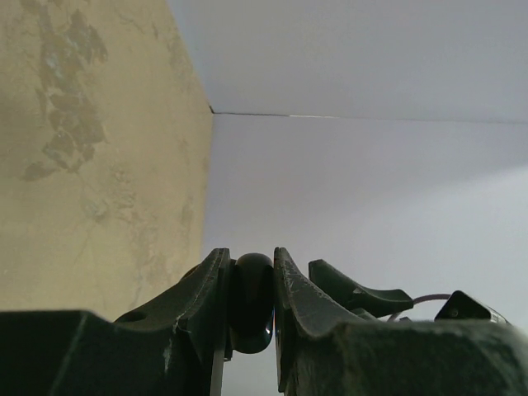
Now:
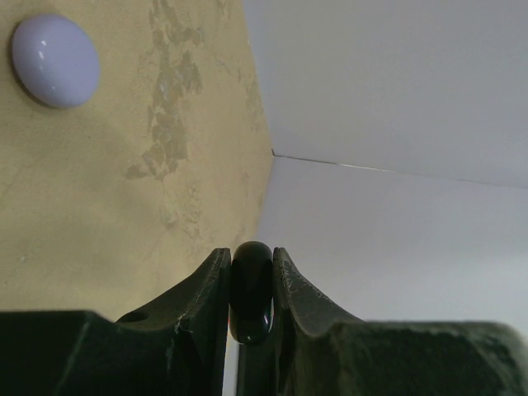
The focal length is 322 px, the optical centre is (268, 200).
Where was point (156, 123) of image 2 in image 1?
[53, 108]
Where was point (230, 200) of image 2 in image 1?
[169, 173]
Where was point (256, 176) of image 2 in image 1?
[195, 140]
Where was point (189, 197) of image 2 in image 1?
[117, 181]
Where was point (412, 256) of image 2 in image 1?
[361, 199]
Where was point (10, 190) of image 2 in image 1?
out of view
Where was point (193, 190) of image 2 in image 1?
[121, 172]
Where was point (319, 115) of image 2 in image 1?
[254, 66]
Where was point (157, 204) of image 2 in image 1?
[78, 199]
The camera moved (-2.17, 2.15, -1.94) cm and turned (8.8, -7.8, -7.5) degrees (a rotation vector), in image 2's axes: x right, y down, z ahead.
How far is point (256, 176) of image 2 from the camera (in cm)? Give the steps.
In image 1: (195, 140)
Lens distortion: small
With the camera's turn undone = (195, 140) rotated by (-8.8, 7.8, 7.5) degrees = (246, 185)
Disparity in x = 246 − 256 = -10 px
Pixels from centre = 246 − 268 = -22 px
Depth = (focal length × move right − pixels from centre × move ahead) ÷ disparity = (322 × (-2.17) − (-22) × (-1.94)) ÷ (-10) = (-698.74 − 42.68) ÷ (-10) = -741.42 ÷ (-10) = 74.1 cm
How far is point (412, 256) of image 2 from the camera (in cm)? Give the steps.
In image 1: (361, 199)
Lens distortion: small
With the camera's turn undone = (361, 199) rotated by (-8.8, 7.8, 7.5) degrees = (408, 266)
Disparity in y = 266 − 256 = 10 px
Pixels from centre = 266 − 200 = 66 px
Depth = (focal length × move down − pixels from centre × move ahead) ÷ disparity = (322 × 2.15 − 66 × (-1.94)) ÷ 10 = (692.3 − (-128.04)) ÷ 10 = 820.34 ÷ 10 = 82.0 cm
